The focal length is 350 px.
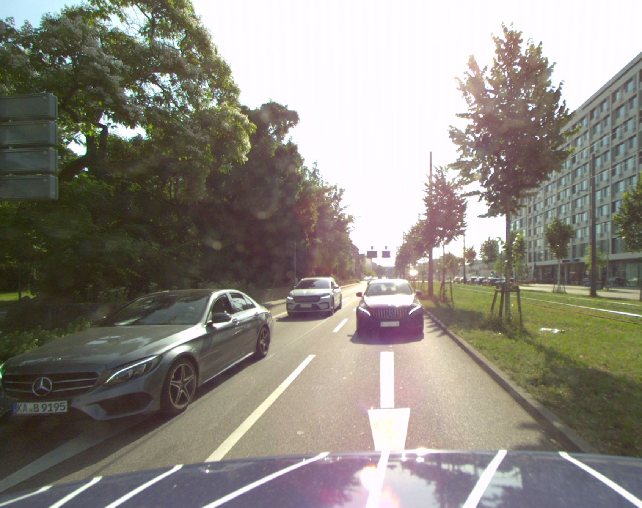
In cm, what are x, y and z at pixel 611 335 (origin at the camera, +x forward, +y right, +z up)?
(741, 734, -204)

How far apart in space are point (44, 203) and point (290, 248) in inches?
1036

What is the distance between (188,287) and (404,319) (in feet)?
42.9

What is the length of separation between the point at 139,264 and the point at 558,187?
75126 mm

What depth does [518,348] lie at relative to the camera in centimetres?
623

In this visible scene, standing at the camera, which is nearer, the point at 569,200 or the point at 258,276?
the point at 258,276

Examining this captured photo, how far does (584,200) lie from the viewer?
54.4 meters

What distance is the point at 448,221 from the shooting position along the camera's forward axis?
17124 millimetres

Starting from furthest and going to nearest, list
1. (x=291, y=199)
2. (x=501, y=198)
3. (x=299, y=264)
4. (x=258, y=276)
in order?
(x=299, y=264) > (x=258, y=276) > (x=291, y=199) > (x=501, y=198)

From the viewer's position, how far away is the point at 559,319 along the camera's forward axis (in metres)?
10.1

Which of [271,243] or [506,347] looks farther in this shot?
[271,243]

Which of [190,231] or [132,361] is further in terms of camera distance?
[190,231]

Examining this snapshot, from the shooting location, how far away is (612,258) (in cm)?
3920

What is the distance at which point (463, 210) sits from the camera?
1763 cm

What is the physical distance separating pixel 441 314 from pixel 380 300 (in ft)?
11.3

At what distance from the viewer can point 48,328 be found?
1125 cm

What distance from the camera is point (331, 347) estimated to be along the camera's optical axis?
8266 mm

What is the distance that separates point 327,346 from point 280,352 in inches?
44.1

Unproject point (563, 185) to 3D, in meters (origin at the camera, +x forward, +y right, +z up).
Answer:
(61.37, 47.93, 13.65)

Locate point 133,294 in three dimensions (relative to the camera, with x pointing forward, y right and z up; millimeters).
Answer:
(13356, -6270, -1443)

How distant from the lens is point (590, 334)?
7.67 m

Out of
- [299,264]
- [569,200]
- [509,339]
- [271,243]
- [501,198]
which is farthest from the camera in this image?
[569,200]

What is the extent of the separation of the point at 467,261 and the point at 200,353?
57.7 m
